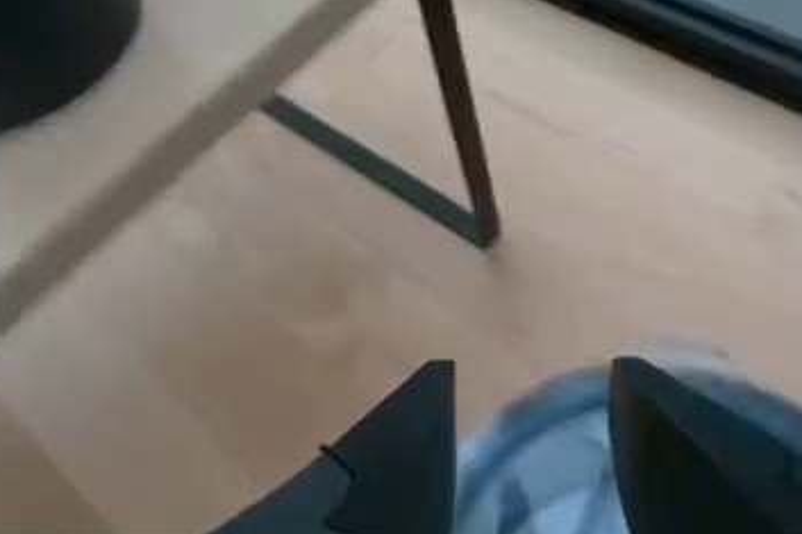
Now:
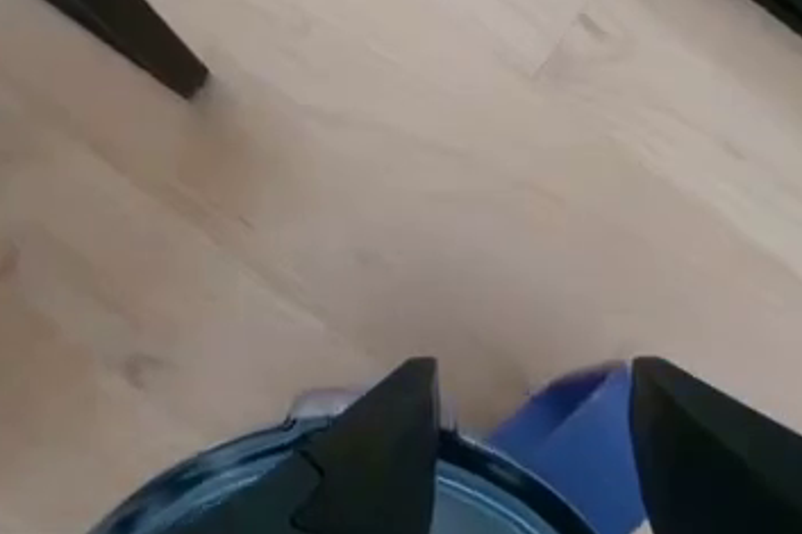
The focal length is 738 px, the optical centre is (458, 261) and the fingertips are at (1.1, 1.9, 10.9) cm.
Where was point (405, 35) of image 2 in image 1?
[646, 205]
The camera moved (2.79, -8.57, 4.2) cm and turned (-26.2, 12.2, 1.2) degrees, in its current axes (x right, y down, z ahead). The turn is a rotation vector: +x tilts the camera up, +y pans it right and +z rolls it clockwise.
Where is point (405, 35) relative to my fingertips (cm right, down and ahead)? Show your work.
In image 1: (646, 205)
Lens distortion: small
Corrected for the turn = (646, 205) rotated by (26.2, -12.2, -1.2) degrees = (493, -170)
Disparity in y = -170 - 35 = -205 px
Pixels from centre = -170 - 261 = -431 px
Depth = (focal length * move down - pixels from centre * move ahead) / disparity = (738 * (-8.57) - (-431) * 4.2) / (-205) = (-6324.66 - (-1810.2)) / (-205) = -4514.46 / (-205) = 22.0 cm
Right of the camera = (x - centre x) * depth / focal length = (405 - 458) * 22.0 / 738 = -1.6 cm
Down from the camera = (y - centre y) * depth / focal length = (35 - 261) * 22.0 / 738 = -6.7 cm
From the fingertips = (right, down, depth) - fingertips = (-1.6, -6.7, 22.0) - (1.1, 1.9, 10.9) = (-2.7, -8.6, 11.1) cm
If I closed now, would that point be between the fingertips? no
